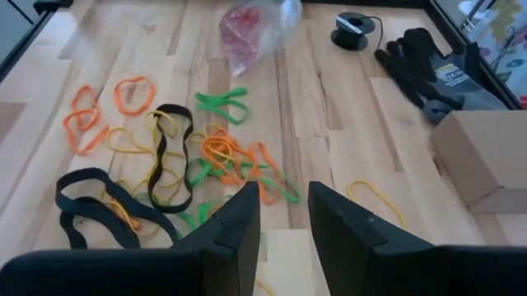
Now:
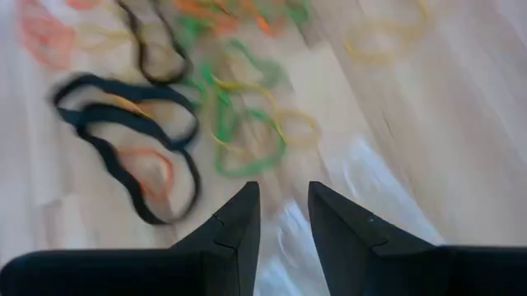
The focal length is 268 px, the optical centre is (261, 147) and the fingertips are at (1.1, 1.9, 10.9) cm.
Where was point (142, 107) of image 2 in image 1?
[133, 221]
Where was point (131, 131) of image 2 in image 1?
[111, 237]
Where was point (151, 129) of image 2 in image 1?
[129, 244]
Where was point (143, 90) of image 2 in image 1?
[142, 206]
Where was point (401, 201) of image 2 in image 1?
out of view
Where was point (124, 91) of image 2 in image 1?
[125, 199]
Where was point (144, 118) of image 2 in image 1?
[129, 230]
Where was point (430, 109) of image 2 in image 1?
out of view
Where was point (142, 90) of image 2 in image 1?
[141, 205]
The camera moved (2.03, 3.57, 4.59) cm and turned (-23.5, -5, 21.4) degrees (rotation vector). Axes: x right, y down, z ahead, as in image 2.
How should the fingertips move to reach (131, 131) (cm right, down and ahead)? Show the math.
Same point in image 1: (111, 237)
Lens distortion: small
Corrected for the turn = (111, 237) rotated by (23.5, 5, -21.4) degrees = (169, 163)
Shift in x = 169 - 131 = 38 px
Pixels from centre = 169 - 261 = -92 px
Depth = (focal length · move right - pixels from centre · move ahead) / shift = (268 · 2.03 - (-92) · 4.59) / 38 = (544.04 - (-422.28)) / 38 = 966.32 / 38 = 25.4 cm
Right of the camera = (x - centre x) · depth / focal length = (131 - 261) · 25.4 / 268 = -12.3 cm
Down from the camera = (y - centre y) · depth / focal length = (131 - 147) · 25.4 / 268 = -1.5 cm
Offset = (right, down, depth) - fingertips = (-12.3, -1.5, 25.4) - (1.1, 1.9, 10.9) = (-13.4, -3.4, 14.5) cm
Would closing now pinch that exact spot? no
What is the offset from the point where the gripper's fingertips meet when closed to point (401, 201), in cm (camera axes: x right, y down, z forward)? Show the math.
Same point in image 1: out of view, so can't triangulate
Depth ≈ 19.7 cm
Right of the camera = (x - centre x) · depth / focal length = (401 - 261) · 19.7 / 268 = 10.3 cm
Down from the camera = (y - centre y) · depth / focal length = (201 - 147) · 19.7 / 268 = 4.0 cm
Offset = (right, down, depth) - fingertips = (10.3, 4.0, 19.7) - (1.1, 1.9, 10.9) = (9.2, 2.1, 8.8) cm
Would closing now pinch that exact spot? no
